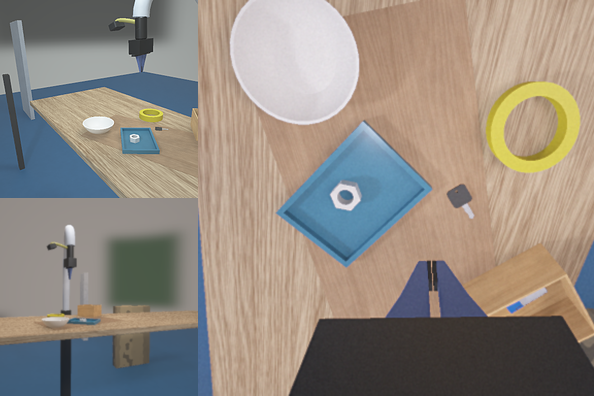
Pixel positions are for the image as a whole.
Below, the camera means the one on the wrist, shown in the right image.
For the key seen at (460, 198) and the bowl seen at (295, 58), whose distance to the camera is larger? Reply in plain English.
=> Farther: the key
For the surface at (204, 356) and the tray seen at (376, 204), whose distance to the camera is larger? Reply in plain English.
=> Farther: the surface at (204, 356)
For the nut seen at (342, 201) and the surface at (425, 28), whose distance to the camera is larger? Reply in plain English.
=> Farther: the nut seen at (342, 201)
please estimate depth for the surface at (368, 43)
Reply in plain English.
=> About 349 millimetres from the camera.
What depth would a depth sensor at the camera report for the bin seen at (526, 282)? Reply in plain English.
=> Around 396 millimetres.
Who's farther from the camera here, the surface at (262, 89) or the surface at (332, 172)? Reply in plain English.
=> I think the surface at (332, 172).
